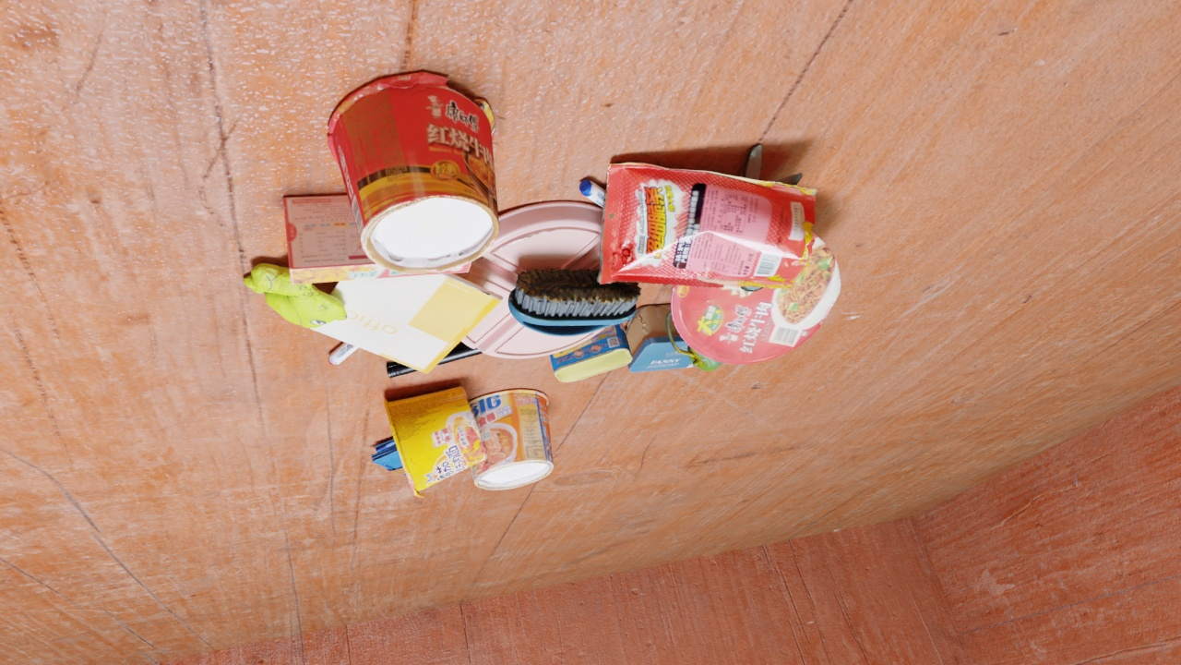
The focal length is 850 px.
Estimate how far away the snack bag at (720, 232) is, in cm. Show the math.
Edges: (602, 226), (813, 237)
True span across the view ≈ 21.0 cm
Apparent span = √((813 − 602)² + (237 − 226)²) = 211 px
Depth = focal length × true span ÷ apparent span = 850 × 21.0 ÷ 211 = 84.6 cm
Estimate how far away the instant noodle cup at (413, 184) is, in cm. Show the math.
Edges: (412, 71), (412, 273)
True span across the view ≈ 16.3 cm
Apparent span = 273 − 71 = 202 px
Depth = focal length × true span ÷ apparent span = 850 × 16.3 ÷ 202 = 68.6 cm
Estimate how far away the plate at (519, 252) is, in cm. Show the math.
Edges: (531, 203), (531, 358)
True span across the view ≈ 16.8 cm
Apparent span = 358 − 203 = 155 px
Depth = focal length × true span ÷ apparent span = 850 × 16.8 ÷ 155 = 92.1 cm
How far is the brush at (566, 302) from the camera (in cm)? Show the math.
Edges: (508, 301), (637, 301)
True span across the view ≈ 13.6 cm
Apparent span = 637 − 508 = 129 px
Depth = focal length × true span ÷ apparent span = 850 × 13.6 ÷ 129 = 89.6 cm
